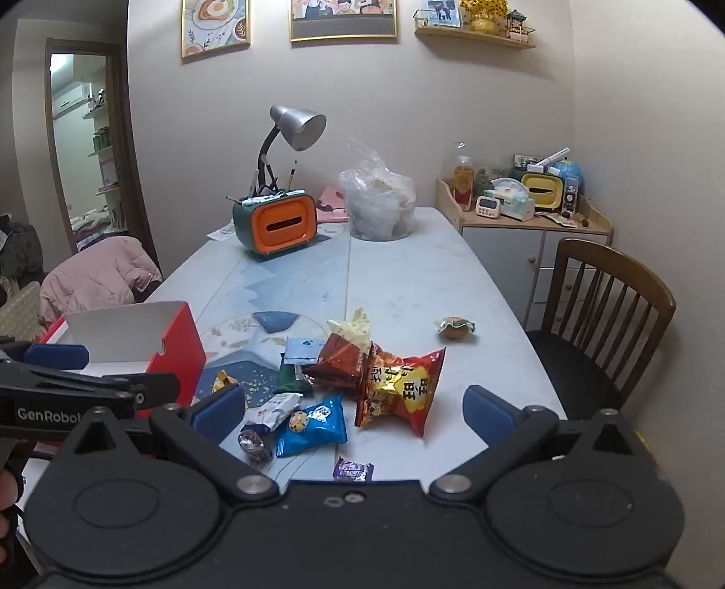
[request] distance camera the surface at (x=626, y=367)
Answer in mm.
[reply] 769
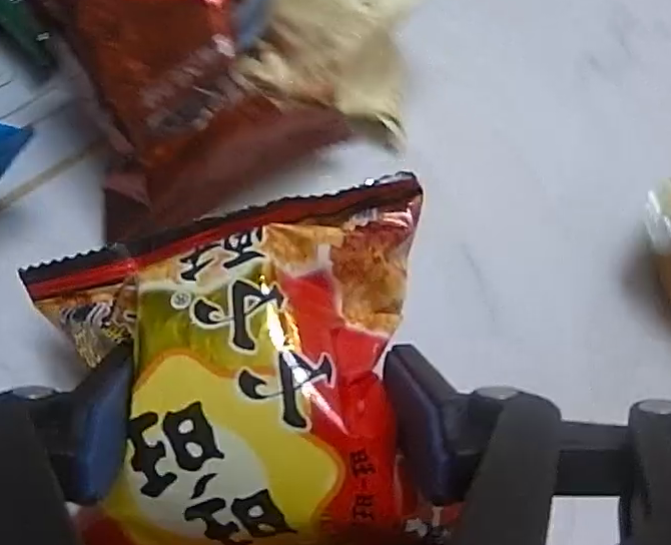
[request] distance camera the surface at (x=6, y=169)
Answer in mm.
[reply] 201
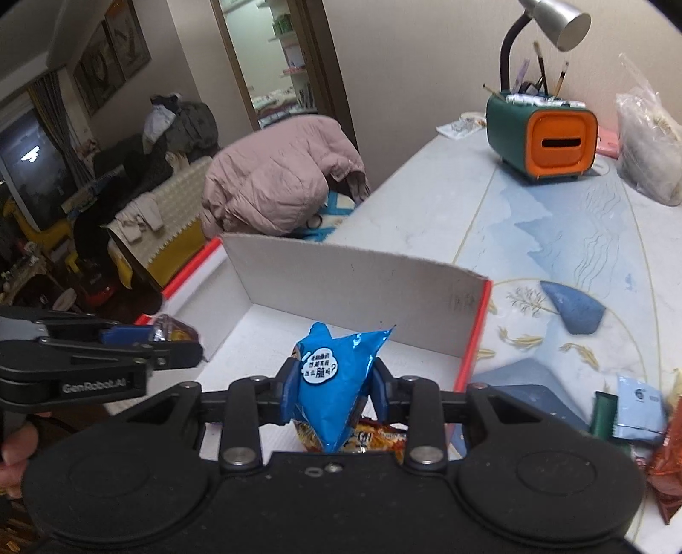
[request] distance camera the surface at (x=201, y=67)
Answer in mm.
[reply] 1416
